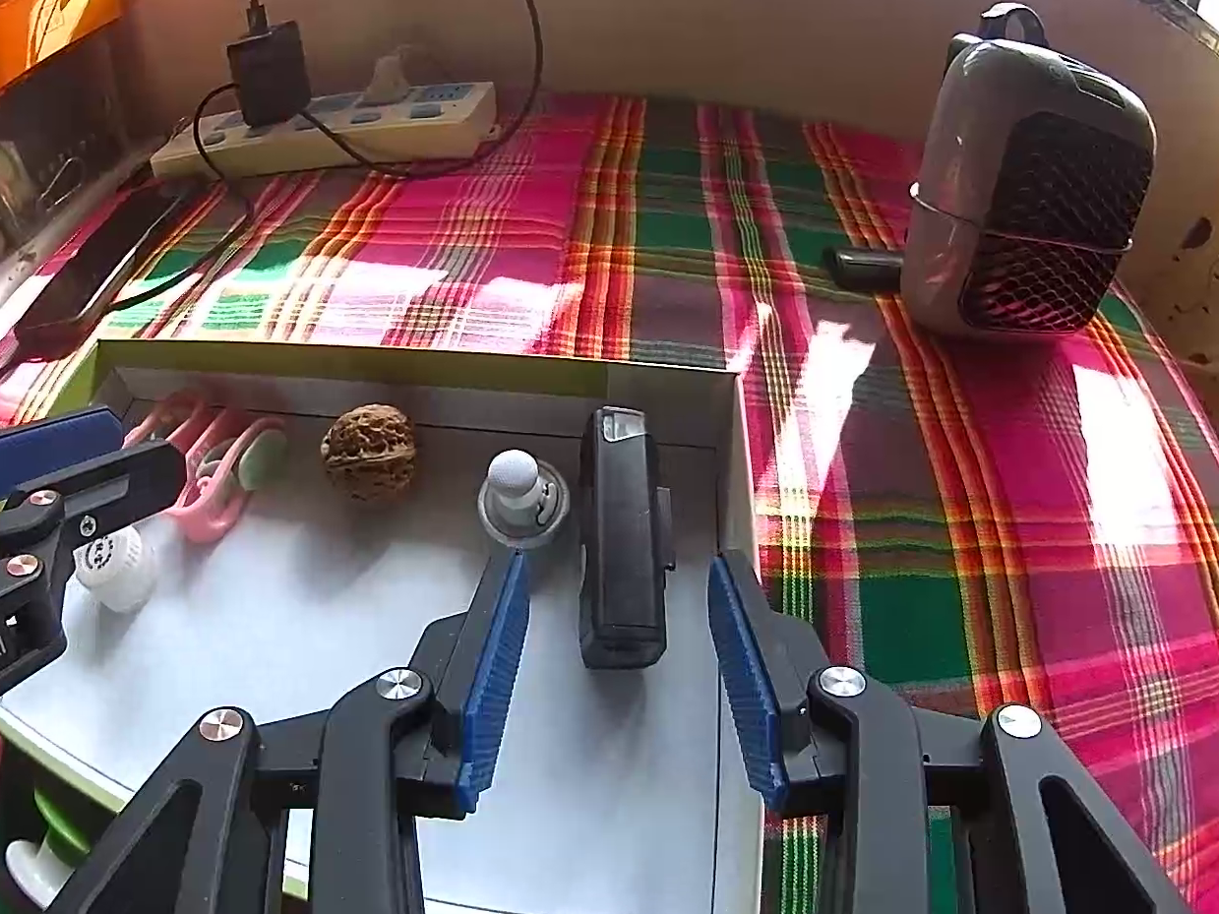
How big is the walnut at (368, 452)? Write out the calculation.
Physical size ≈ 2.7 cm
Edge pixels: (368, 404), (368, 502)
Size in the image = 502 - 404 = 98 px
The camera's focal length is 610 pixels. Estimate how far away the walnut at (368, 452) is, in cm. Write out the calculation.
Distance from the camera = focal length × physical size / size in the image = 610 × 2.7 / 98 = 16.8 cm
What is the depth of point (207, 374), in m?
0.180
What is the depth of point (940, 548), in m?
0.172
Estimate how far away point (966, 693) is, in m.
0.140
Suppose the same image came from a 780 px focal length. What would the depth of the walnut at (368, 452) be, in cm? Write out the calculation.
Distance from the camera = focal length × physical size / size in the image = 780 × 2.7 / 98 = 21.5 cm
